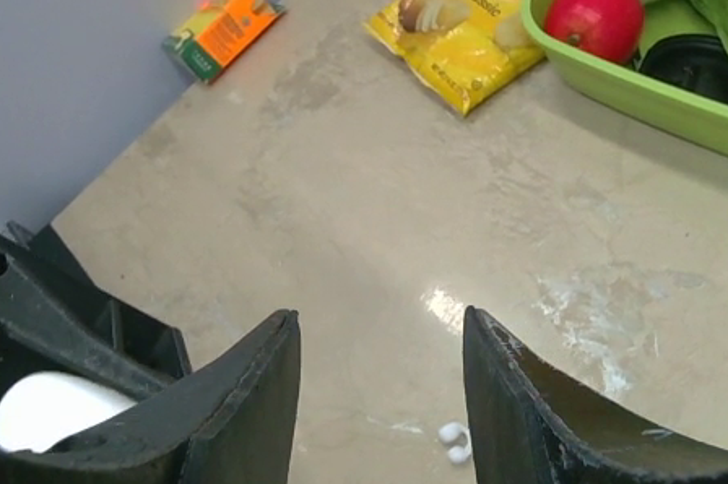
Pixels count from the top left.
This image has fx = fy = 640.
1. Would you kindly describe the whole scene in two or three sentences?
The view looks down on a beige surface with whitish smudges, with two dark gripper fingers at the bottom. Along the top are a small orange and green box, a shiny yellow packet, and a green container with a red round object and a black item inside. A black structure and a smooth white object are at the lower left, and a few tiny white pieces lie near the right finger.
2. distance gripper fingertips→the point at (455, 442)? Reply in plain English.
Right now, the point at (455, 442) is 12.9 in from the gripper tips.
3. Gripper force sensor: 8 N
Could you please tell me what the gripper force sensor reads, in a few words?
8 N
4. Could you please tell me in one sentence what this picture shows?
Two dark gripper fingers reach over a beige, marked surface with a yellow packet, a small orange and green box, and a green container holding a red round object.
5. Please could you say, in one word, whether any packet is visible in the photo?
Yes
